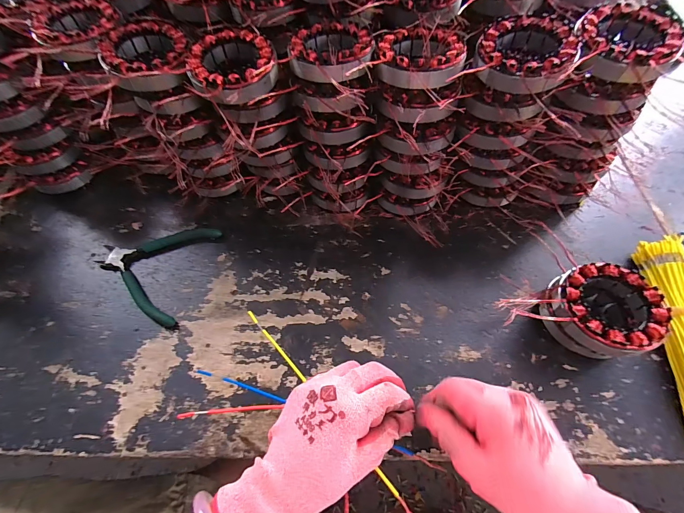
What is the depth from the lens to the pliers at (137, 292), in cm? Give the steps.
Opposite edges: (214, 228), (165, 328)
Physical size across the line of sight ≈ 13.8 cm
Size in pixels = √((214 − 165)² + (328 − 228)²) = 111 px
Focal length ≈ 320 px
Depth = focal length × physical size ÷ size in pixels = 320 × 13.8 ÷ 111 = 39.8 cm
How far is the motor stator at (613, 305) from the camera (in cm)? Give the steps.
Opposite edges: (538, 311), (671, 311)
Physical size across the line of sight ≈ 13.3 cm
Size in pixels = 671 − 538 = 133 px
Depth = focal length × physical size ÷ size in pixels = 320 × 13.3 ÷ 133 = 32.0 cm
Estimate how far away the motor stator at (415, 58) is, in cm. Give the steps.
Opposite edges: (376, 58), (465, 58)
Physical size across the line of sight ≈ 8.8 cm
Size in pixels = 465 − 376 = 89 px
Depth = focal length × physical size ÷ size in pixels = 320 × 8.8 ÷ 89 = 31.6 cm
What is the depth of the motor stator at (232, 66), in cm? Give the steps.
Opposite edges: (186, 68), (278, 68)
Physical size across the line of sight ≈ 9.3 cm
Size in pixels = 278 − 186 = 92 px
Depth = focal length × physical size ÷ size in pixels = 320 × 9.3 ÷ 92 = 32.3 cm
